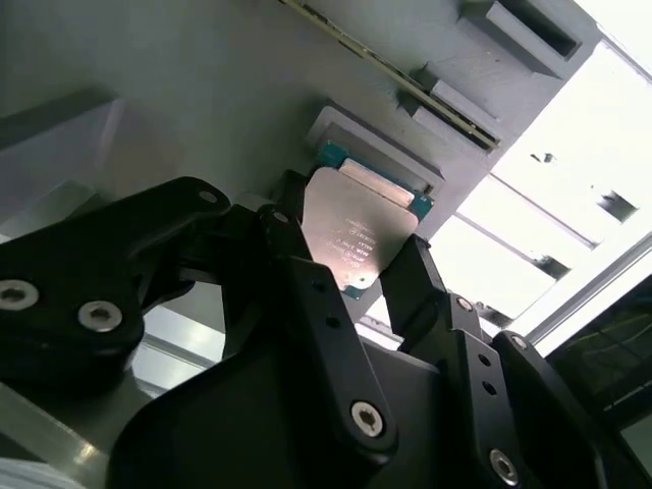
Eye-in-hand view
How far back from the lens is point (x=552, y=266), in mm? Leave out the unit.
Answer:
204
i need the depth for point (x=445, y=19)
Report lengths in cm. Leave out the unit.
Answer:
14.1
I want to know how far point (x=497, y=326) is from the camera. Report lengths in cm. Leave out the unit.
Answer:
22.3
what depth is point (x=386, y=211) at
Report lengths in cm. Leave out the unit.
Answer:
14.2
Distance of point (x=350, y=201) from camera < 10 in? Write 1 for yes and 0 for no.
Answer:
1
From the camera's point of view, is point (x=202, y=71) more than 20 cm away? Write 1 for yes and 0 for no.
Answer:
0
